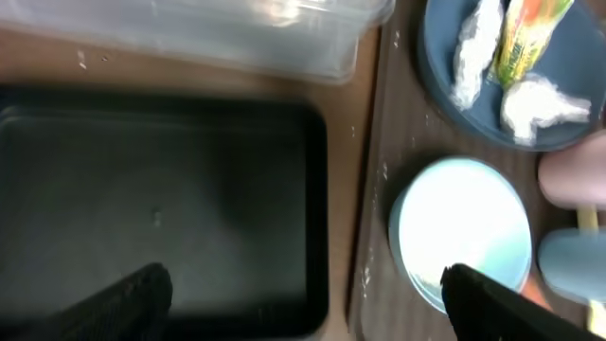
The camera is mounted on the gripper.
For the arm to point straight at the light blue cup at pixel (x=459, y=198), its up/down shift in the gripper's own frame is 0.077 m down.
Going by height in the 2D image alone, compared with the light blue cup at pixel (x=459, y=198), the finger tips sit lower.
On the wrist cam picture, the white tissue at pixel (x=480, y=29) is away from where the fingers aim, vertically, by 0.065 m up.
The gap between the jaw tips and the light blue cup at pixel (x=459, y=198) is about 0.241 m.
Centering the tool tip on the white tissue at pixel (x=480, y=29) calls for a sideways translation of 0.172 m to the right.
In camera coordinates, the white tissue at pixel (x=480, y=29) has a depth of 0.299 m.
